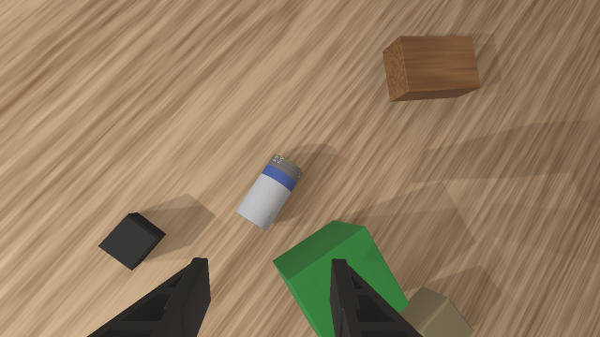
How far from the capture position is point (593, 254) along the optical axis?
312 millimetres

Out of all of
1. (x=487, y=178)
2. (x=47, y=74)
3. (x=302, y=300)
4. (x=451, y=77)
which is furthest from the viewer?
(x=487, y=178)

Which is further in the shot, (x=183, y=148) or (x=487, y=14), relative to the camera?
(x=487, y=14)

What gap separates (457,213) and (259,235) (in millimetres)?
180

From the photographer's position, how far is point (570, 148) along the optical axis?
318 mm

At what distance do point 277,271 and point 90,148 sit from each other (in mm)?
157

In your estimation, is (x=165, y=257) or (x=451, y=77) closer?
(x=165, y=257)

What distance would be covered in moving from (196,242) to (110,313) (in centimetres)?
6.9

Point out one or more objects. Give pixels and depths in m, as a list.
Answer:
- cube (435,315): 0.224 m
- battery (270,191): 0.210 m
- block (315,271): 0.180 m

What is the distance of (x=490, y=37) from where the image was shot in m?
0.305

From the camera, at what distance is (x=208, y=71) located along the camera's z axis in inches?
9.15

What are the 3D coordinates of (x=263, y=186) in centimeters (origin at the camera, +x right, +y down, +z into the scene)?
(-2.5, 1.3, 21.1)

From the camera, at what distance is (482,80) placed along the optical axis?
0.974 feet

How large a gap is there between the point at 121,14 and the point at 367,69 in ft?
0.641

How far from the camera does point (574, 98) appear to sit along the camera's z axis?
32.5 centimetres

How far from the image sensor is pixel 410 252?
0.261 m

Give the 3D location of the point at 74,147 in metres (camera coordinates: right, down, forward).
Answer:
(-0.152, -0.014, 0.206)

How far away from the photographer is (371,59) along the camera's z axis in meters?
0.269
